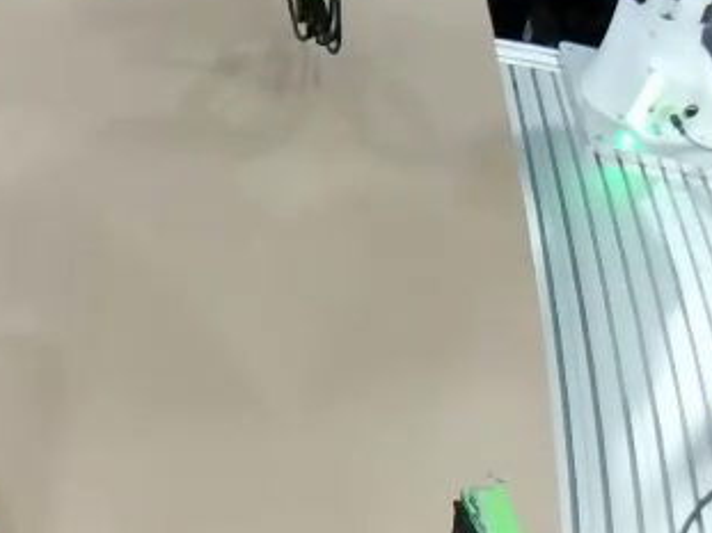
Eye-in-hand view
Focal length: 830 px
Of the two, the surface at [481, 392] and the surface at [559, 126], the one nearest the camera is the surface at [481, 392].
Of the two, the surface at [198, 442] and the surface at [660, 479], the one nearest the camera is the surface at [198, 442].
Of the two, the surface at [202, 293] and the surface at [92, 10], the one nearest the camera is the surface at [202, 293].
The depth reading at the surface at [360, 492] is 45.8 cm.
